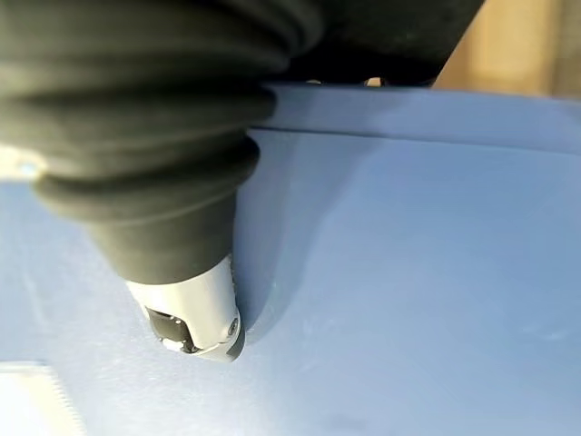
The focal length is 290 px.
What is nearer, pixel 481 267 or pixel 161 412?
pixel 481 267

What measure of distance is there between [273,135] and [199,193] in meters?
0.032

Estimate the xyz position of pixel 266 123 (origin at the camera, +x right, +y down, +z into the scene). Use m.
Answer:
(-0.003, -0.030, 0.082)

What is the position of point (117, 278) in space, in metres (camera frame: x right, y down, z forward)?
(-0.057, 0.018, 0.102)

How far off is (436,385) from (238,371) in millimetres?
69

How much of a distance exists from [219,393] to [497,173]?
0.118 meters

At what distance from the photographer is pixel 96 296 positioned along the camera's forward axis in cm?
10.6

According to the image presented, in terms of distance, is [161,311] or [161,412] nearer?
[161,311]

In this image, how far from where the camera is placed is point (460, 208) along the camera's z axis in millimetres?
82

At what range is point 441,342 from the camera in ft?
0.301

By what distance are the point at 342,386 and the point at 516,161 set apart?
88mm

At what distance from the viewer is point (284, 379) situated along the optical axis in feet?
0.343

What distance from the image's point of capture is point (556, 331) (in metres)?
0.086

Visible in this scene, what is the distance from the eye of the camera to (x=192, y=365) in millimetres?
108

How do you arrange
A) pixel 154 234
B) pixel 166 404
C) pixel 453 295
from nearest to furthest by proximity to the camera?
pixel 154 234, pixel 453 295, pixel 166 404

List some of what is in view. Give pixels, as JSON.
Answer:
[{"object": "folder", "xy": [408, 273]}]

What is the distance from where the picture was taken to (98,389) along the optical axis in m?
0.119

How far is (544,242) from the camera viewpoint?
8.1 cm
